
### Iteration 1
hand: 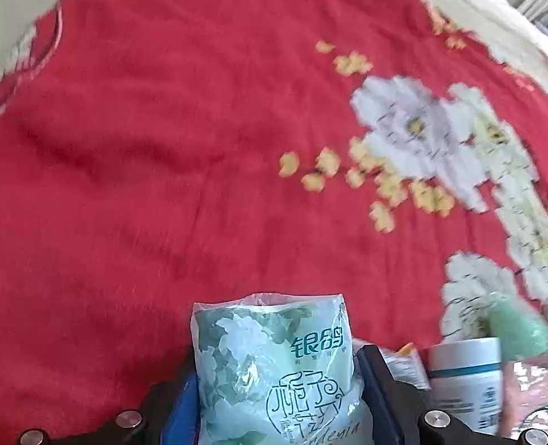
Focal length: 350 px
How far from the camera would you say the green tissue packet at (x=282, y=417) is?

82 millimeters


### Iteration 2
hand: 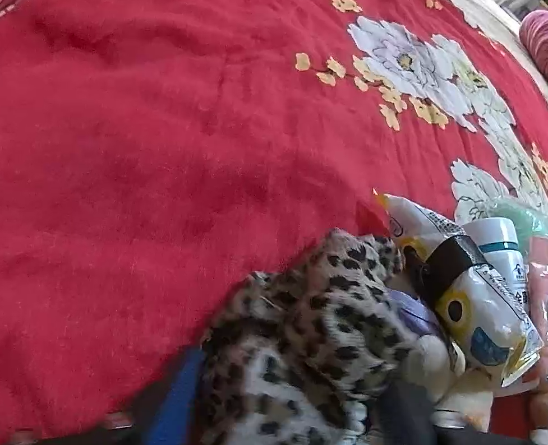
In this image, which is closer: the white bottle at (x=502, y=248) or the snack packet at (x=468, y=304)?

the snack packet

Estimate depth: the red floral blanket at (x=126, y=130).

146 millimeters

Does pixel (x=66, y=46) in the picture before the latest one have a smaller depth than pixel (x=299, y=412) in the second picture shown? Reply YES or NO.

NO

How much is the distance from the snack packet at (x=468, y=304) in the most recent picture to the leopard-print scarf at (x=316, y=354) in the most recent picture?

69 millimeters

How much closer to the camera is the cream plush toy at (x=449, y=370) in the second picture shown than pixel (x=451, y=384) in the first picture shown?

56 millimeters

